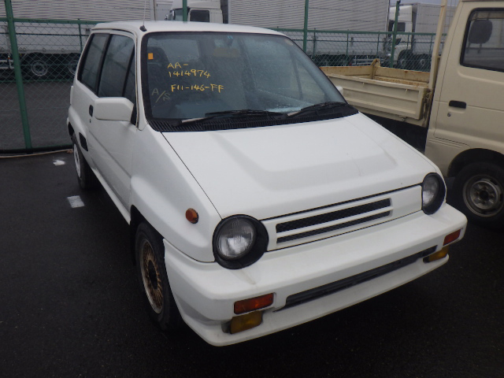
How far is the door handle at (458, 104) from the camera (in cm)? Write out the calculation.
Endpoints: (448, 103), (466, 105)
Real size ≈ 14.4 cm
Size in the image = √((466 − 448)² + (105 − 103)²) = 18 px
Focal length ≈ 410 px
Distance from the camera = focal length × real size ÷ size in the image = 410 × 14.4 ÷ 18 = 328.0 cm
